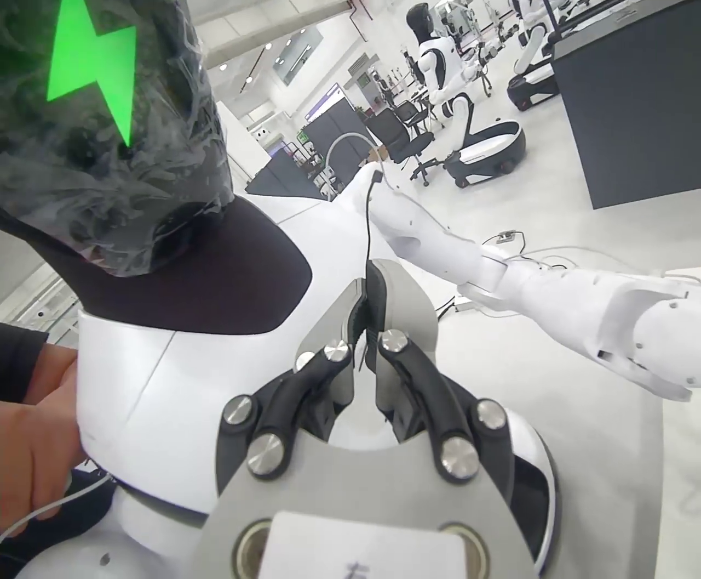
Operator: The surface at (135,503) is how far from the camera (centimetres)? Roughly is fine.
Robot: About 15 centimetres
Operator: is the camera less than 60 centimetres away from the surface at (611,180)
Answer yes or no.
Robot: No
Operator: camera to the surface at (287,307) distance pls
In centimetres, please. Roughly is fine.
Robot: About 19 centimetres
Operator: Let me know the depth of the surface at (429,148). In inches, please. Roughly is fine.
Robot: About 154 inches
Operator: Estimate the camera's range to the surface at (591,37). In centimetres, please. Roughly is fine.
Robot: About 108 centimetres
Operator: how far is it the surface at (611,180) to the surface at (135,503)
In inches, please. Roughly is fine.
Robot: About 77 inches
